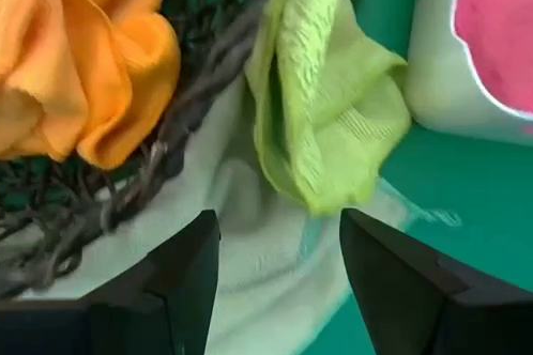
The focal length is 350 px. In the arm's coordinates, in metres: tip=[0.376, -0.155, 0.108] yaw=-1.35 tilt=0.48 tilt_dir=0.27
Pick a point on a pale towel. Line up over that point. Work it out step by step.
Pale towel: pixel (245, 246)
Going straight down, the gripper lands at: (269, 224)
Error right in the picture ≈ -0.011 m
Error up in the picture ≈ -0.011 m
Picture right, in the arm's axes = (cos(yaw), sin(yaw)) = (cos(-1.35), sin(-1.35)) = (0.219, -0.976)
Picture up, in the arm's axes = (-sin(yaw), cos(yaw)) = (0.976, 0.219)
Move = error right × picture right + error up × picture up = -0.011 × (0.219, -0.976) + (-0.011) × (0.976, 0.219) = (-0.013, 0.008) m
Goal = tip + move = (0.376, -0.155) + (-0.013, 0.008) = (0.363, -0.147) m
Length of the move = √((-0.013)² + 0.008²) = 0.015 m
Already lined up (within 0.02 m)? 0.015 < 0.02, so yes
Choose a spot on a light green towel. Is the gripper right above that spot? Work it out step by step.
Light green towel: pixel (324, 107)
Going straight down, the gripper lands at: (269, 224)
Error right in the picture ≈ 0.028 m
Error up in the picture ≈ 0.056 m
Picture right, in the arm's axes = (cos(yaw), sin(yaw)) = (cos(-1.35), sin(-1.35)) = (0.219, -0.976)
Picture up, in the arm's axes = (-sin(yaw), cos(yaw)) = (0.976, 0.219)
Move = error right × picture right + error up × picture up = 0.028 × (0.219, -0.976) + 0.056 × (0.976, 0.219) = (0.061, -0.015) m
Goal = tip + move = (0.376, -0.155) + (0.061, -0.015) = (0.437, -0.170) m
Length of the move = √(0.061² + (-0.015)²) = 0.063 m
Lined up (within 0.02 m)? 0.063 ≥ 0.02, so no
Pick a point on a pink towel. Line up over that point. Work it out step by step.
Pink towel: pixel (522, 33)
Going straight down, the gripper lands at: (269, 224)
Error right in the picture ≈ 0.106 m
Error up in the picture ≈ 0.081 m
Picture right, in the arm's axes = (cos(yaw), sin(yaw)) = (cos(-1.35), sin(-1.35)) = (0.219, -0.976)
Picture up, in the arm's axes = (-sin(yaw), cos(yaw)) = (0.976, 0.219)
Move = error right × picture right + error up × picture up = 0.106 × (0.219, -0.976) + 0.081 × (0.976, 0.219) = (0.102, -0.086) m
Goal = tip + move = (0.376, -0.155) + (0.102, -0.086) = (0.478, -0.241) m
Length of the move = √(0.102² + (-0.086)²) = 0.133 m
Already lined up (within 0.02 m)? 0.133 ≥ 0.02, so no
